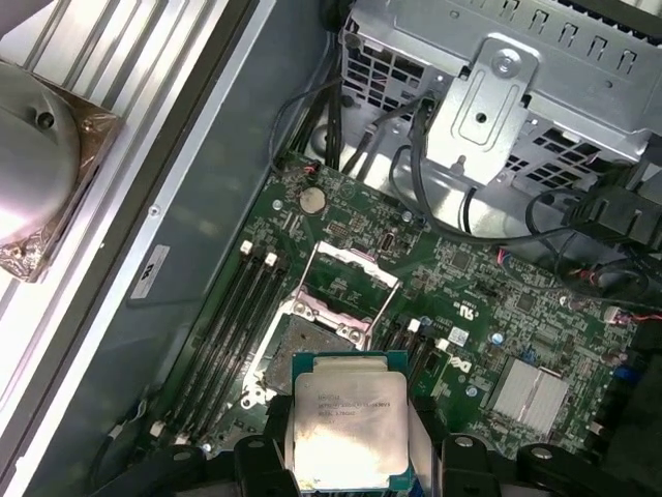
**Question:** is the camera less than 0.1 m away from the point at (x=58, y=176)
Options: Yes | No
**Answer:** No

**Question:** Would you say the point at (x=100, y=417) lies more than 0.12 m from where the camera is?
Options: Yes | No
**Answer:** Yes

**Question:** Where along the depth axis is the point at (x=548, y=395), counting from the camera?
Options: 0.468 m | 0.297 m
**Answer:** 0.297 m

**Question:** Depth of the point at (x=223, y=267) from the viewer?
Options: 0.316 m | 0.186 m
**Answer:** 0.316 m

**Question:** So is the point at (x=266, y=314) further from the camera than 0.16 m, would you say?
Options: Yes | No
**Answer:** Yes

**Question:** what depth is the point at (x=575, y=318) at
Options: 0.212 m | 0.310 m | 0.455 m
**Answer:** 0.310 m

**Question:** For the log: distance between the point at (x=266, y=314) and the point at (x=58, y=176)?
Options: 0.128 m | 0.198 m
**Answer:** 0.198 m

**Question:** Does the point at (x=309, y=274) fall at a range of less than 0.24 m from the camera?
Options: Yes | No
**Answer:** No

